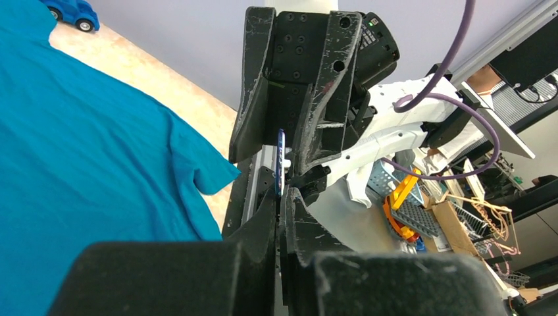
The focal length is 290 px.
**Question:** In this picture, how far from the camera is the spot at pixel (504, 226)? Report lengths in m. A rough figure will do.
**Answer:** about 2.74 m

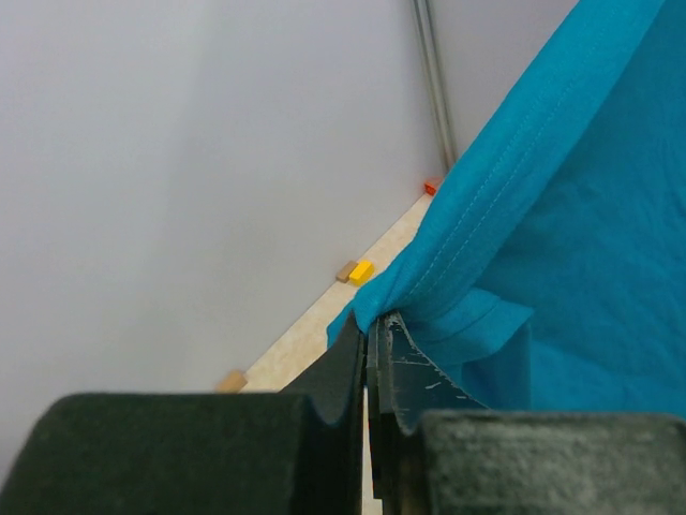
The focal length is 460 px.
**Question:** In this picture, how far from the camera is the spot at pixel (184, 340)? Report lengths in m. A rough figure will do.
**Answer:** about 0.77 m

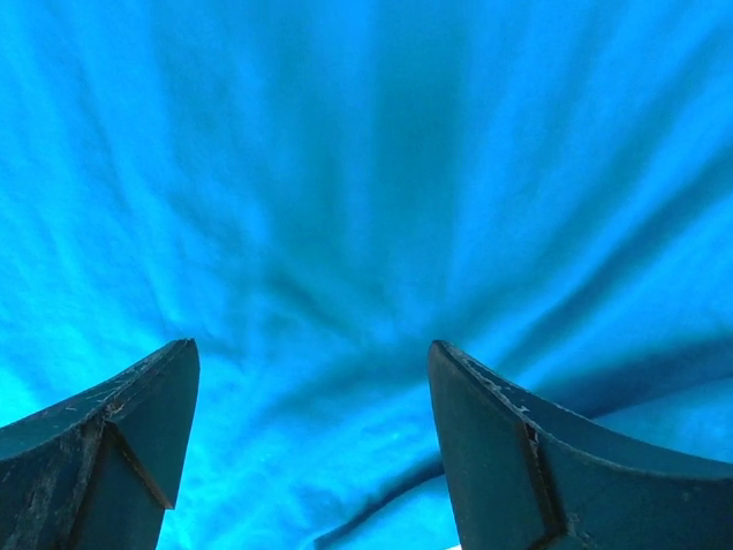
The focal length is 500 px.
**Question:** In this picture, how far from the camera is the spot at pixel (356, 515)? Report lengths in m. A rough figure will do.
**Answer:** about 0.20 m

